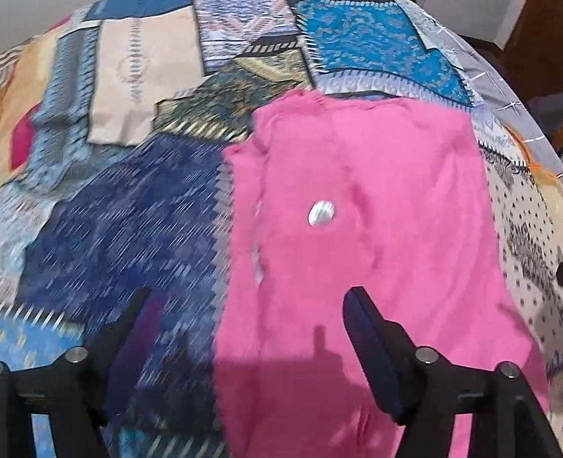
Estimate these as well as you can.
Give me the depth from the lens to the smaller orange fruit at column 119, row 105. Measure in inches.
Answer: I can't see the smaller orange fruit here.
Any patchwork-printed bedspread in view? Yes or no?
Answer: Yes
